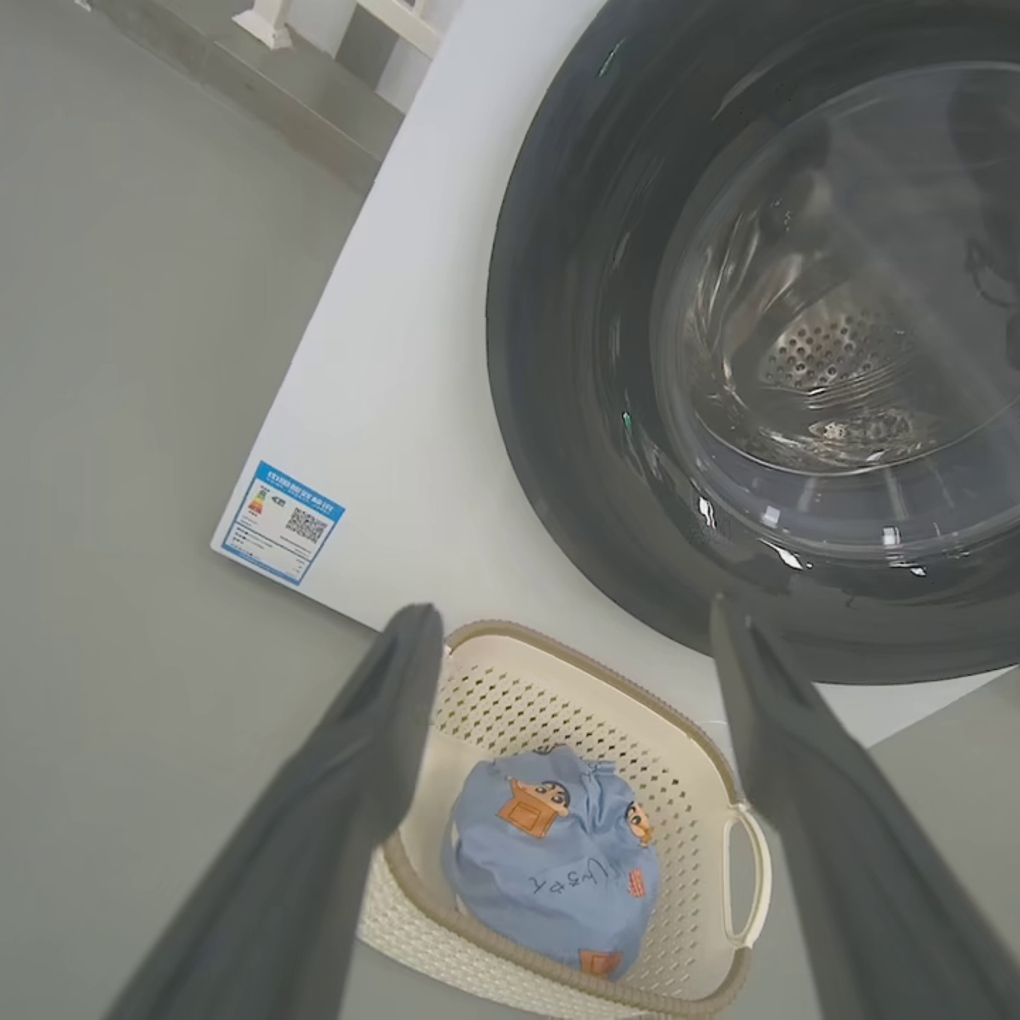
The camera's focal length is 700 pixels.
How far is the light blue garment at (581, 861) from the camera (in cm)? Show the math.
Actual size ~ 15.9 cm
Edge pixels: (451, 817), (658, 888)
Size in pixels = sqrt((658 - 451)**2 + (888 - 817)**2) = 219 px
Distance from the camera = focal length * actual size / size in pixels = 700 * 15.9 / 219 = 50.8 cm
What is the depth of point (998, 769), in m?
1.247
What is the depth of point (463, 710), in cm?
58.8
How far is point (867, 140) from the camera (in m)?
0.353
